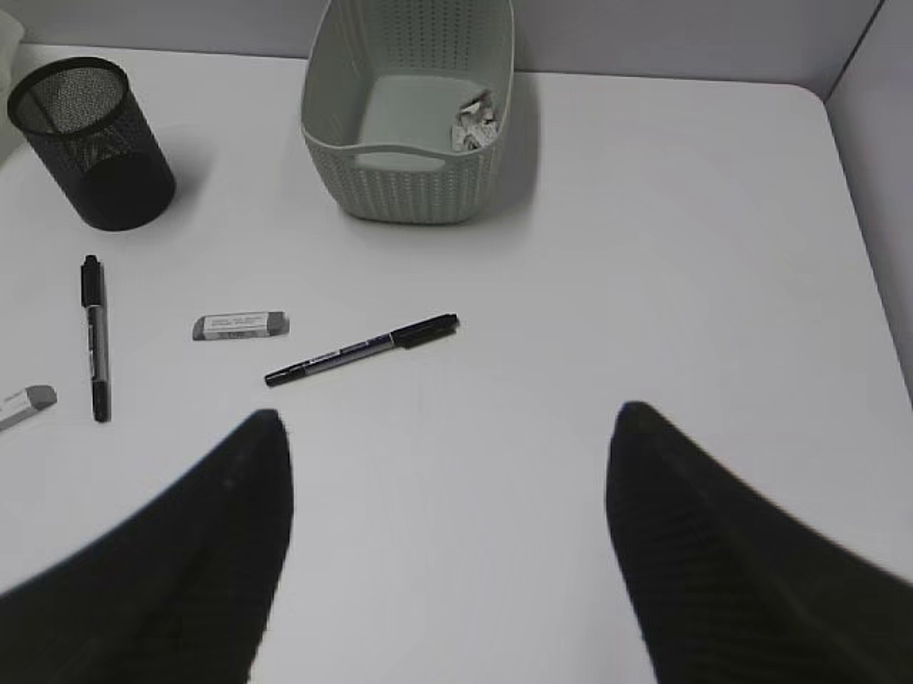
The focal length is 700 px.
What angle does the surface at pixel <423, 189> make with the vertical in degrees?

9 degrees

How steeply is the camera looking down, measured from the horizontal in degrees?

60 degrees

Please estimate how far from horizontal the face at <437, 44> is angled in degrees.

79 degrees

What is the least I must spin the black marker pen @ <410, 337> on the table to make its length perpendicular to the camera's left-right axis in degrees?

71 degrees

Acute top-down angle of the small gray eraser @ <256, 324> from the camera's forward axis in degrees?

87 degrees

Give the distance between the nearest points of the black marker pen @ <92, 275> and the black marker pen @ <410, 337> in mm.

100 mm

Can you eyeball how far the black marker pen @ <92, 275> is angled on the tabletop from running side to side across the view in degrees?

73 degrees

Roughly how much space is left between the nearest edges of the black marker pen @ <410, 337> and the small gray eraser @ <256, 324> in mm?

32 mm

